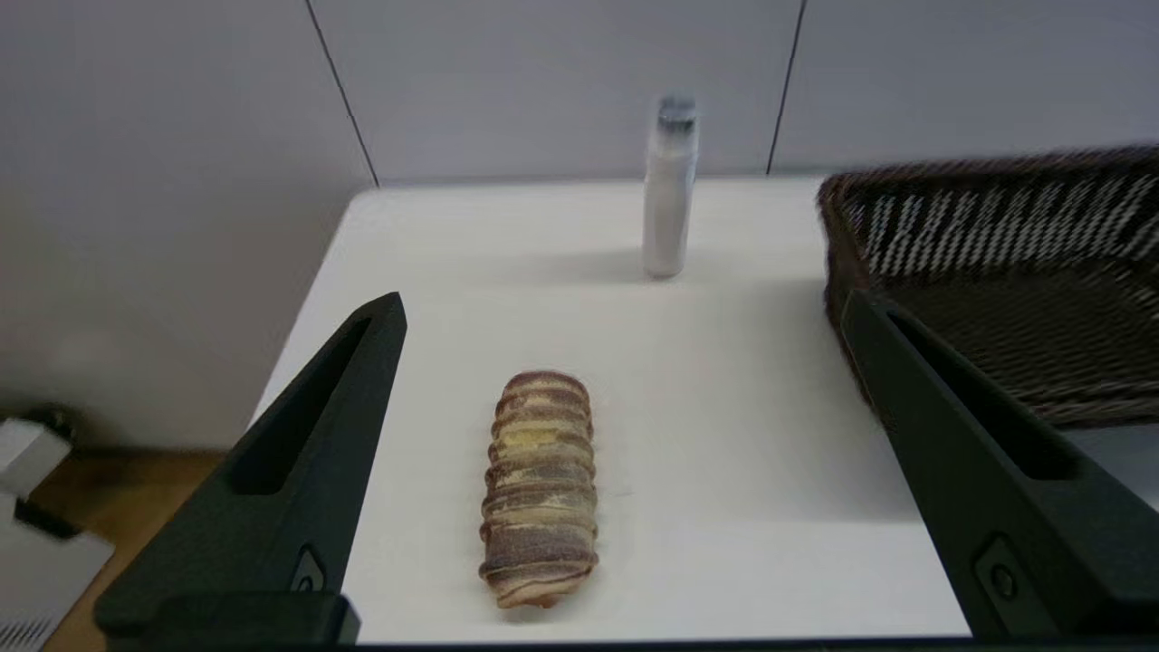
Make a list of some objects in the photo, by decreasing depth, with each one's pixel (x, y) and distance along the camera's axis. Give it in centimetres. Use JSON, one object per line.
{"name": "dark brown wicker basket", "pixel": [1042, 272], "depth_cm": 47.2}
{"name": "white bottle", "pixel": [673, 144], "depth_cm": 41.1}
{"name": "brown striped bread roll", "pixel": [538, 531], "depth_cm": 32.5}

